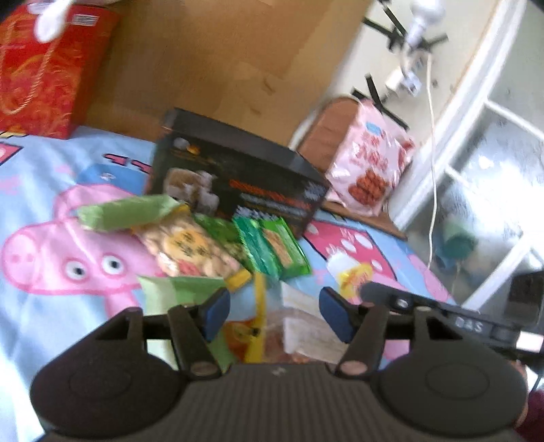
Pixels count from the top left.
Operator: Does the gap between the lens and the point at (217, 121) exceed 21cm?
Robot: yep
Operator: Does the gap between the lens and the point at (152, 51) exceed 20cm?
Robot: yep
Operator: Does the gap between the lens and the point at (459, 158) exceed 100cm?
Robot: nope
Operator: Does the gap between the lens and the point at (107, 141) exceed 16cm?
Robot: yep
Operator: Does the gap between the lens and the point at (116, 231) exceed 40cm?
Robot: nope
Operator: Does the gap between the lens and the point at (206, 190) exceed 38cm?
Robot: nope
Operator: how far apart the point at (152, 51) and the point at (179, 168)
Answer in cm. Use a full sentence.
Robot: The vector from the point at (152, 51) to the point at (179, 168) has a length of 27.8cm.
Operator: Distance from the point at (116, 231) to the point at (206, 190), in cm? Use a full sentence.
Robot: The Euclidean distance from the point at (206, 190) to the point at (116, 231) measures 9.8cm.
